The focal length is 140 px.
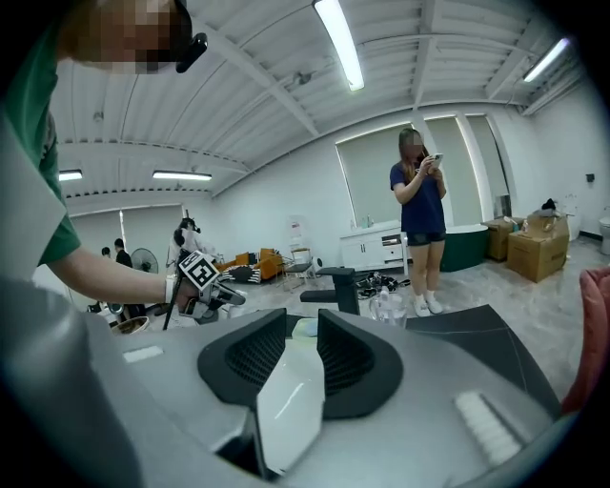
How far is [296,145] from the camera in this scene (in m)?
2.605

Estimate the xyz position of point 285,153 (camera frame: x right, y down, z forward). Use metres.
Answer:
(-0.370, -1.895, 2.958)

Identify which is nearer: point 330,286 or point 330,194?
point 330,286

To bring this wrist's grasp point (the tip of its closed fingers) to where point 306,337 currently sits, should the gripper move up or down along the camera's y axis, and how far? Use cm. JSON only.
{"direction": "down", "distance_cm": 21.5}

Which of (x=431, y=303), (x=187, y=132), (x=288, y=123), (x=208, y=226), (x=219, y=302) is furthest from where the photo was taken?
(x=208, y=226)

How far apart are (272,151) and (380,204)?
2496mm

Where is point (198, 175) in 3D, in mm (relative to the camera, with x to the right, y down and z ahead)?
(-2003, -1217, 2325)

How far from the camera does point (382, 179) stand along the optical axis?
231.4 cm

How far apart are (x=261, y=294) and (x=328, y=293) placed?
8.312 ft

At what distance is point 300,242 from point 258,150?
2178 mm

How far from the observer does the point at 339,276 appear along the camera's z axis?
317mm

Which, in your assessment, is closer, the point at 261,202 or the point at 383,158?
the point at 383,158

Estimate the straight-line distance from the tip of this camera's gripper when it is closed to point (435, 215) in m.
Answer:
1.322

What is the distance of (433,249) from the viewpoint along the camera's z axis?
0.975 metres

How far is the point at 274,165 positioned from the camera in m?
3.115

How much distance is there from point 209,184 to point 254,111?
108.96 inches

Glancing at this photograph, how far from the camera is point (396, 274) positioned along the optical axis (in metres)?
1.941

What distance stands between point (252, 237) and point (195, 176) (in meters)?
1.972

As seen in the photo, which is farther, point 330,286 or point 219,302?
point 330,286

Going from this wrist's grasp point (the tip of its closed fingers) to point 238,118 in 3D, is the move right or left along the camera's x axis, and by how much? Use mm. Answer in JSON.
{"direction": "left", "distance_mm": 946}

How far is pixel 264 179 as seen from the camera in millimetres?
3280

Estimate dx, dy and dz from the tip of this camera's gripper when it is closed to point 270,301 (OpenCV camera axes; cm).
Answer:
(-50.5, 96.5, 208.2)

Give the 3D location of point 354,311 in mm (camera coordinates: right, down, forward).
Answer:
(126, 177, 318)

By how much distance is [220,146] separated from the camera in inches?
86.47

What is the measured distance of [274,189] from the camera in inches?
126.31

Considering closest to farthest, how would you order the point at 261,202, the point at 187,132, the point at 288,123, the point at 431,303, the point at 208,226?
the point at 431,303 < the point at 187,132 < the point at 288,123 < the point at 261,202 < the point at 208,226

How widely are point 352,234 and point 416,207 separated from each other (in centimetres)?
121.3
